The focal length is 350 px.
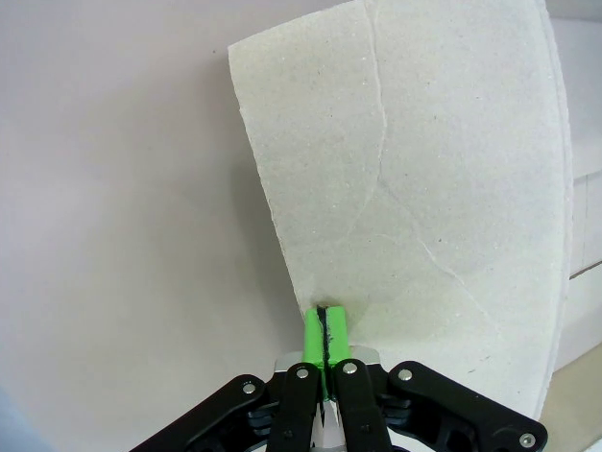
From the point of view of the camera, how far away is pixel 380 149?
0.128 meters

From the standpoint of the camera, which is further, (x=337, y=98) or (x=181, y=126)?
(x=181, y=126)

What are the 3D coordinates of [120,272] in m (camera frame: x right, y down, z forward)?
(-0.122, 0.031, 0.211)

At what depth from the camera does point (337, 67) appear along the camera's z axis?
0.120m

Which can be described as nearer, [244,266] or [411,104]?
[411,104]

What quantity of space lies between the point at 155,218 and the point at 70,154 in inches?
2.86

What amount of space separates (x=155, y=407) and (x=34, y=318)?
12.8cm

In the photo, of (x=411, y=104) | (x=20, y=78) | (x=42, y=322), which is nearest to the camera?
(x=411, y=104)

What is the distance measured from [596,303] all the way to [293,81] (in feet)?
1.167

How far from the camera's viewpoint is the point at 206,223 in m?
0.205

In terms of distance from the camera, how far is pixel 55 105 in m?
0.174

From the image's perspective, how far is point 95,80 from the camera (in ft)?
0.567

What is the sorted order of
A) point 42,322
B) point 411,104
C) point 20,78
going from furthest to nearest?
point 42,322, point 20,78, point 411,104

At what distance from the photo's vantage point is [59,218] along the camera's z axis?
197 mm

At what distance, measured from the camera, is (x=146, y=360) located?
0.234 m

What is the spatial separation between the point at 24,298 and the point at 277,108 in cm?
25.3

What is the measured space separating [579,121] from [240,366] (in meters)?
0.320

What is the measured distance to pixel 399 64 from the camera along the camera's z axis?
11.5 cm

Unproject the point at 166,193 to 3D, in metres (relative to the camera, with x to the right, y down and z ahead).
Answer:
(-0.081, -0.020, 0.198)

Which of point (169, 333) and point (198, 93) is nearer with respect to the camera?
point (198, 93)

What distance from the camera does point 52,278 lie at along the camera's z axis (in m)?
0.210

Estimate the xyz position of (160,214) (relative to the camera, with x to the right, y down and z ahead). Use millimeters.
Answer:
(-86, -7, 202)

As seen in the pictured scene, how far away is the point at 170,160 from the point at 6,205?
143 millimetres
